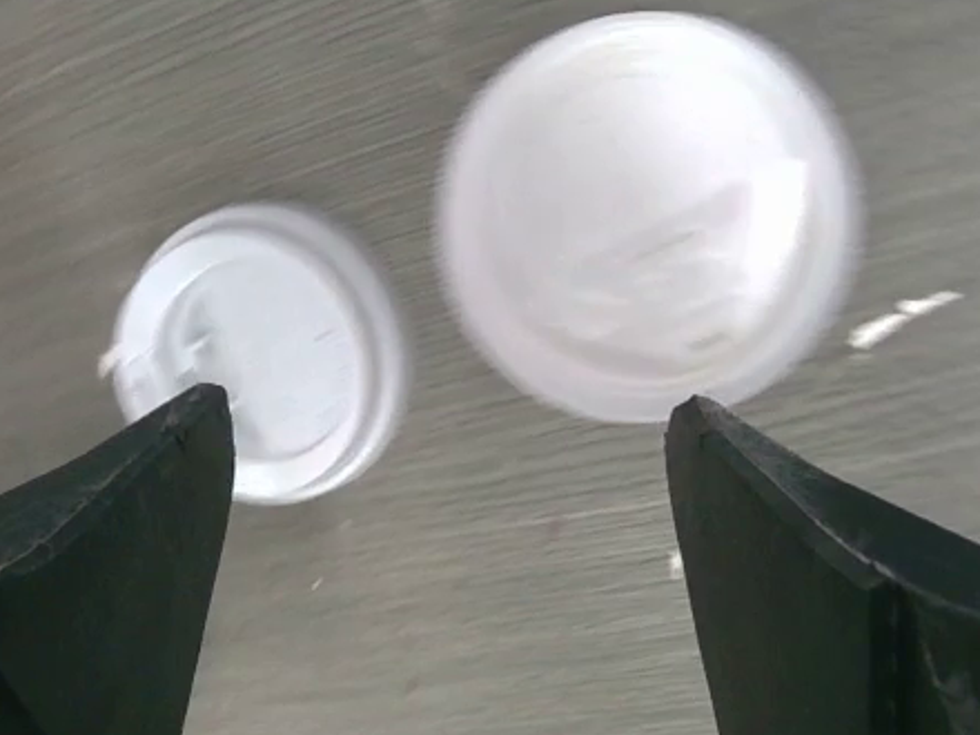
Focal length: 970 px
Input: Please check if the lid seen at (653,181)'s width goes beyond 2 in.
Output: Yes.
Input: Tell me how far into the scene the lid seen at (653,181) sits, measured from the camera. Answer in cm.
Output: Approx. 22.6 cm.
